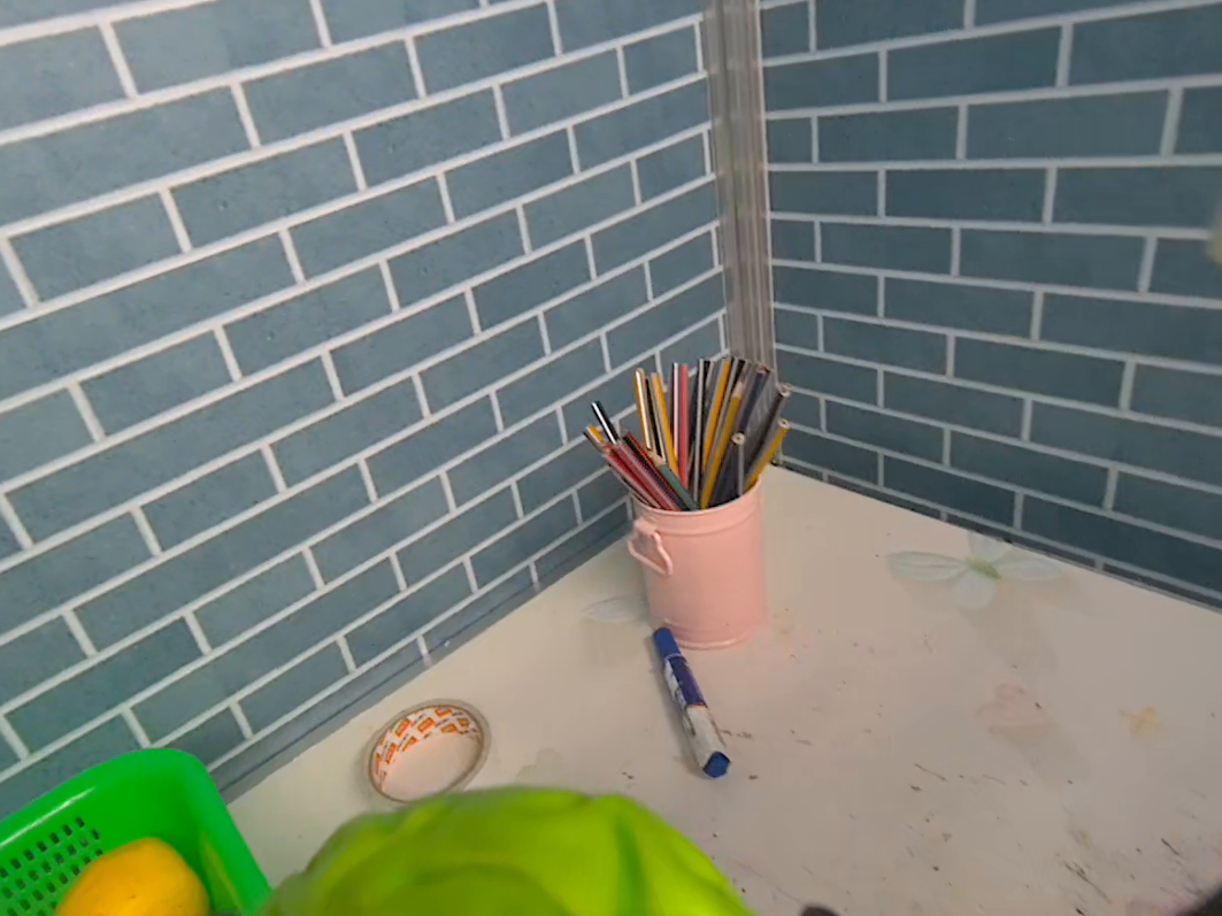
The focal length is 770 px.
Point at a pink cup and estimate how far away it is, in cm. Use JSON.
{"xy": [700, 554], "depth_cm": 54.4}
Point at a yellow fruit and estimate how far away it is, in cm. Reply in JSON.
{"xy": [133, 899], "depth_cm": 42.6}
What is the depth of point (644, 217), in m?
0.688
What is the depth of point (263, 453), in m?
0.546
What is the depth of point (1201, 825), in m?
0.402
